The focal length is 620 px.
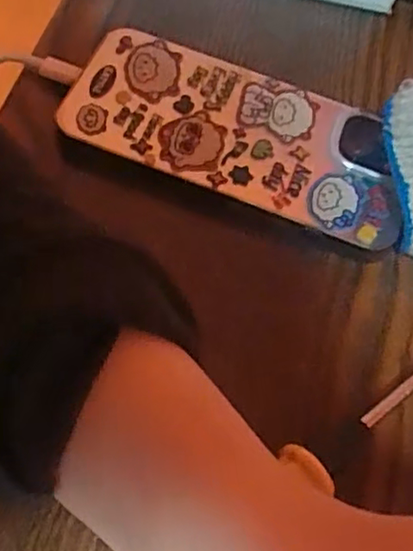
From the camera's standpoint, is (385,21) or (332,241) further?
(385,21)

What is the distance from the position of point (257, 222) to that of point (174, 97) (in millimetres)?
65

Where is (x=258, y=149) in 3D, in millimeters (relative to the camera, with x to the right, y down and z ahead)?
(21, -51, 254)

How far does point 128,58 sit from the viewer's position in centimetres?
26.2

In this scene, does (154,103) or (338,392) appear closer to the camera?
(338,392)

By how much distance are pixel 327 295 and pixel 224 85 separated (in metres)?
0.101

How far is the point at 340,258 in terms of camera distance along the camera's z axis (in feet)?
0.814

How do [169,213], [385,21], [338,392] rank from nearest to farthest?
[338,392] < [169,213] < [385,21]

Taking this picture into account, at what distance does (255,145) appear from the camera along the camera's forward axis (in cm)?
25.5

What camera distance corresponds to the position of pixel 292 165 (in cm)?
25.3

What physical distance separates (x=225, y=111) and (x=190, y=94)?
17 mm

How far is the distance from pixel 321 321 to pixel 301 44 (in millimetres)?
157

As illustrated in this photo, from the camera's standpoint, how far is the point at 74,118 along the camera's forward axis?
245mm

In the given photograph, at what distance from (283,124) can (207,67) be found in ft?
0.137

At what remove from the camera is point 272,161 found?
0.253 meters

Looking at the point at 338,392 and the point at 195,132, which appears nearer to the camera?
the point at 338,392

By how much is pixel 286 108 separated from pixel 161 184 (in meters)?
0.066

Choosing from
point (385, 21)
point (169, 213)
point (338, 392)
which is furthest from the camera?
point (385, 21)

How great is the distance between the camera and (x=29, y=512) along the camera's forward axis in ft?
0.590

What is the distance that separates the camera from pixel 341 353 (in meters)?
0.228

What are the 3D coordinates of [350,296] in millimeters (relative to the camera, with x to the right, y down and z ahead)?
(54, 8, 240)

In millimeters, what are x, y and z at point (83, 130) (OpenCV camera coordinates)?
(-49, -58, 245)

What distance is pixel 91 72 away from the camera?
10.13 inches
